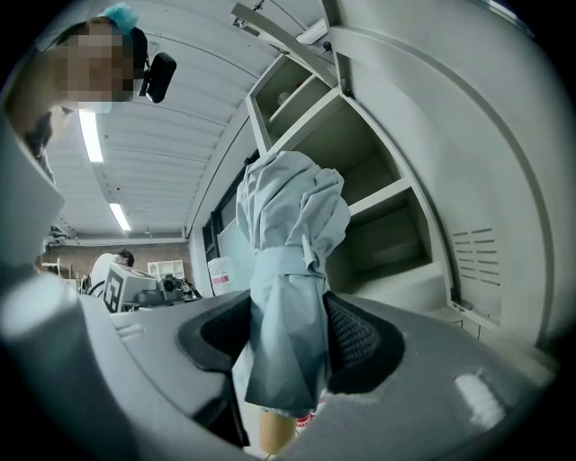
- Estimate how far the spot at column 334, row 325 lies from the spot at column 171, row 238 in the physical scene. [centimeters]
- 471.9 centimeters.
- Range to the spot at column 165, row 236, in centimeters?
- 319.1 centimeters.
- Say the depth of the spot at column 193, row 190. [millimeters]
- 2361 millimeters.
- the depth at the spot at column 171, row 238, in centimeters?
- 328.0 centimeters.
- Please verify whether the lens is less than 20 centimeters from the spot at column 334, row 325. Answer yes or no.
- Yes.
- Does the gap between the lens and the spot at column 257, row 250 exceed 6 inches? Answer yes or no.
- No.
